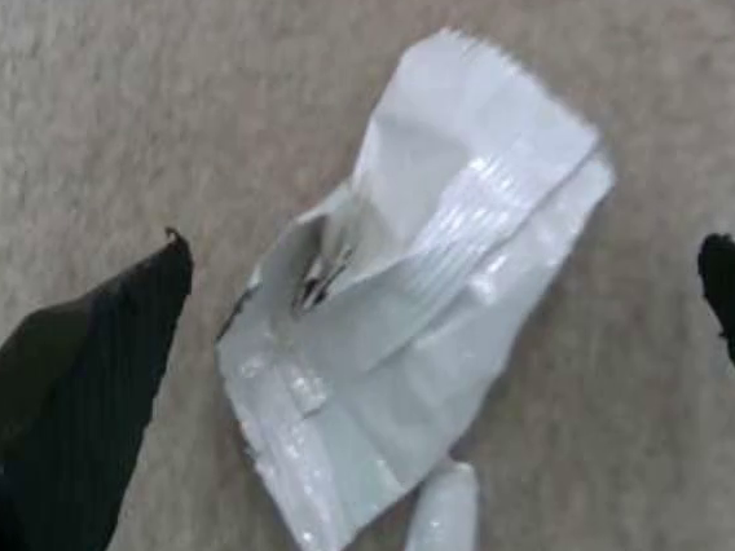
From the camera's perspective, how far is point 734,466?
0.406 ft

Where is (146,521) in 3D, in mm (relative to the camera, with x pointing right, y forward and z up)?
(-48, 140, -41)

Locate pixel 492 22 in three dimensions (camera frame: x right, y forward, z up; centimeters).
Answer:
(2.8, 13.6, 4.2)

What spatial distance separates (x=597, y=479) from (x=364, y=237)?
0.061m

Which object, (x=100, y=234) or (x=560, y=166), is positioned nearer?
(x=560, y=166)

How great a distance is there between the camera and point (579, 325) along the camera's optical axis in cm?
13.0

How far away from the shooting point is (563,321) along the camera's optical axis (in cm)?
13.0

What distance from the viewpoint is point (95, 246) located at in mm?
146

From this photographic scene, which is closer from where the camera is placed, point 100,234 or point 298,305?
point 298,305

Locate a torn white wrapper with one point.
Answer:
(412, 304)

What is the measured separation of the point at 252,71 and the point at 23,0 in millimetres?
59

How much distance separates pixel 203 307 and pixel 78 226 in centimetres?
3.4

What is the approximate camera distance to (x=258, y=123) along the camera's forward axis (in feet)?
0.467

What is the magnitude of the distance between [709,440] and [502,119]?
0.216ft

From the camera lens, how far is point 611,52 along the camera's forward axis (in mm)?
132

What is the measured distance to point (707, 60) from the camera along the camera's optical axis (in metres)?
0.129

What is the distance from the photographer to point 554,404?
13.0cm
